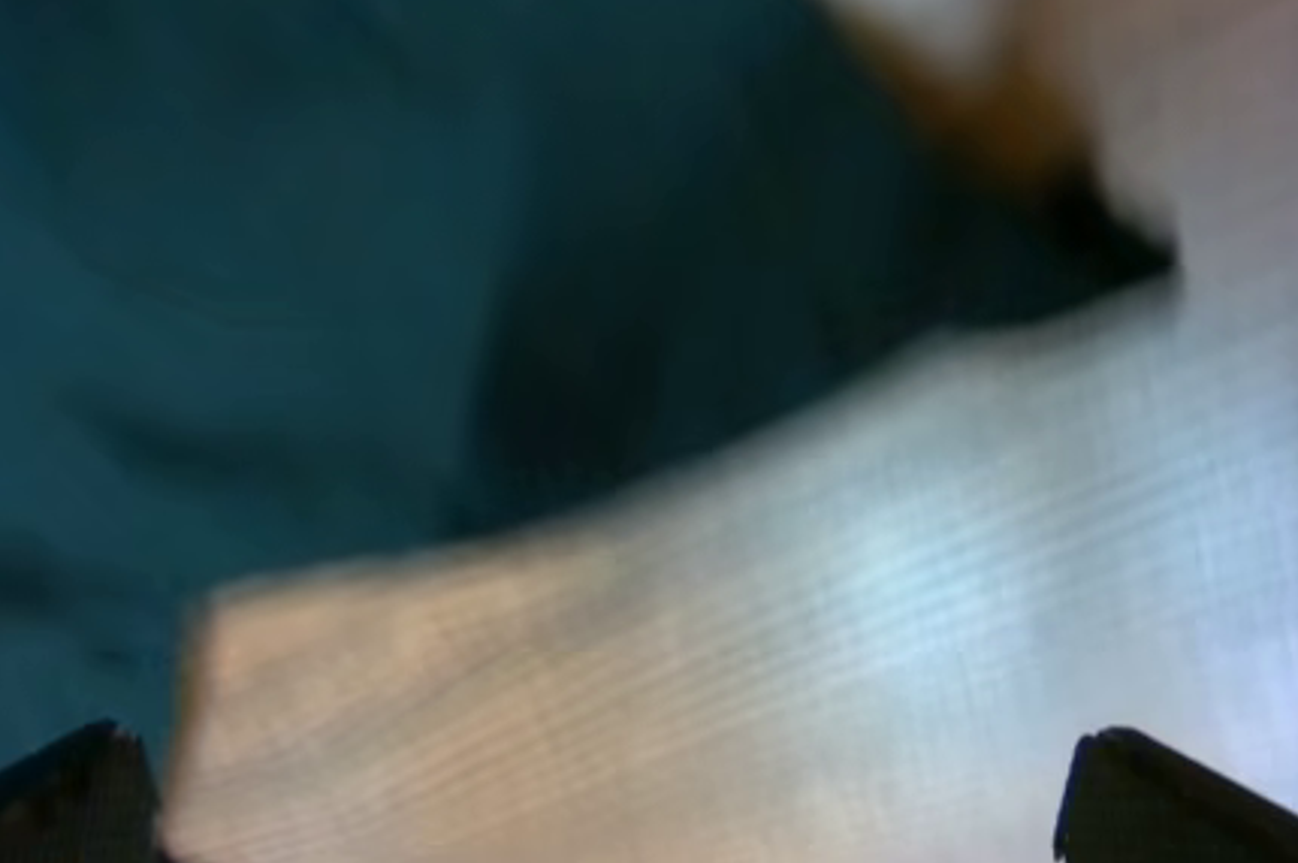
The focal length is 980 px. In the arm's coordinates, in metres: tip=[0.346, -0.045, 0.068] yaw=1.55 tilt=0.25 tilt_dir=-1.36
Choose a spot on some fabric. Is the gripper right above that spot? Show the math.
Fabric: at (258, 221)
Going straight down, the gripper lands at: (723, 424)
Error right in the image ≈ -0.078 m
Error up in the image ≈ 0.028 m
Image right, in the arm's axes = (cos(yaw), sin(yaw)) = (cos(1.55), sin(1.55)) = (0.021, 1.000)
Image up, in the arm's axes = (-sin(yaw), cos(yaw)) = (-1.000, 0.021)
Move = error right × image right + error up × image up = -0.078 × (0.021, 1.000) + 0.028 × (-1.000, 0.021) = (-0.030, -0.077) m
New position = tip + move = (0.346, -0.045) + (-0.030, -0.077) = (0.316, -0.122) m
Length of the move = √((-0.030)² + (-0.077)²) = 0.083 m
Lined up (within 0.02 m)? 0.083 ≥ 0.02, so no
